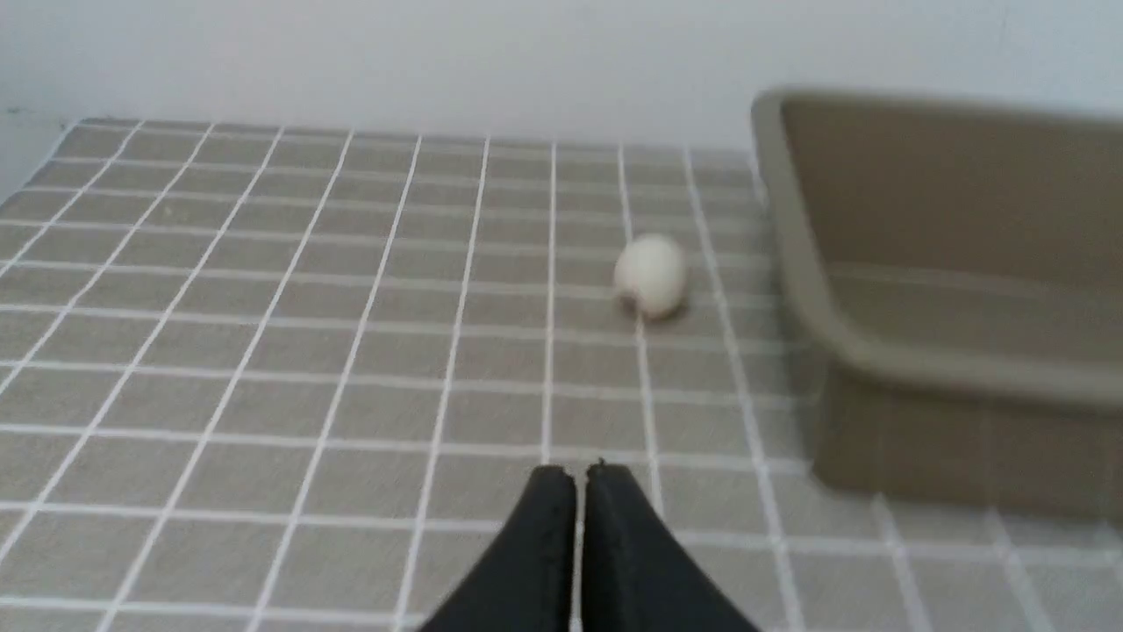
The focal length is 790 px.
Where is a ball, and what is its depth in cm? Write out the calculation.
Location: (649, 274)
Edges: (650, 233), (650, 319)
Span in the image = 319 - 233 = 86 px
True span ≈ 4.6 cm
Distance = focal length * true span / span in the image = 790 * 4.6 / 86 = 42.3 cm
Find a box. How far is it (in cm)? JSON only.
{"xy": [802, 262], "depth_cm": 30.8}
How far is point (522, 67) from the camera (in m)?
0.539
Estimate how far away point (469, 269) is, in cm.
44.0
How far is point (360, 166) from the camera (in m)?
0.520
